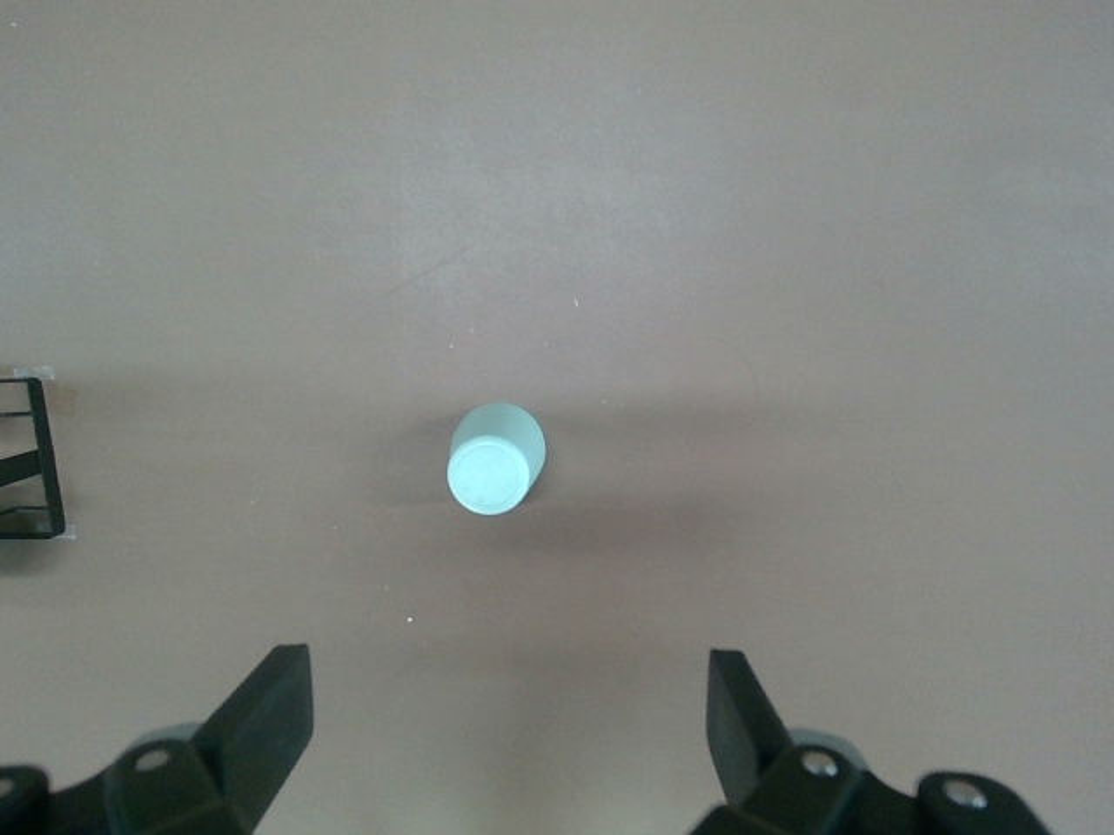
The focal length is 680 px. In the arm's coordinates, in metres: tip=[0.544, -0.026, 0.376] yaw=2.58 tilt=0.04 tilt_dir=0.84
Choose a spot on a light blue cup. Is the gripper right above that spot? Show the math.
Light blue cup: pixel (496, 460)
Where the gripper would land: (546, 420)
Error right in the picture ≈ -0.032 m
Error up in the picture ≈ -0.013 m
Picture right, in the arm's axes = (cos(yaw), sin(yaw)) = (cos(2.58), sin(2.58)) = (-0.846, 0.533)
Picture up, in the arm's axes = (-sin(yaw), cos(yaw)) = (-0.533, -0.846)
Move = error right × picture right + error up × picture up = -0.032 × (-0.846, 0.533) + (-0.013) × (-0.533, -0.846) = (0.034, -0.006) m
Target = tip + move = (0.544, -0.026) + (0.034, -0.006) = (0.578, -0.032) m
Distance to move = √(0.034² + (-0.006)²) = 0.035 m
Lined up (within 0.02 m)? 0.035 ≥ 0.02, so no
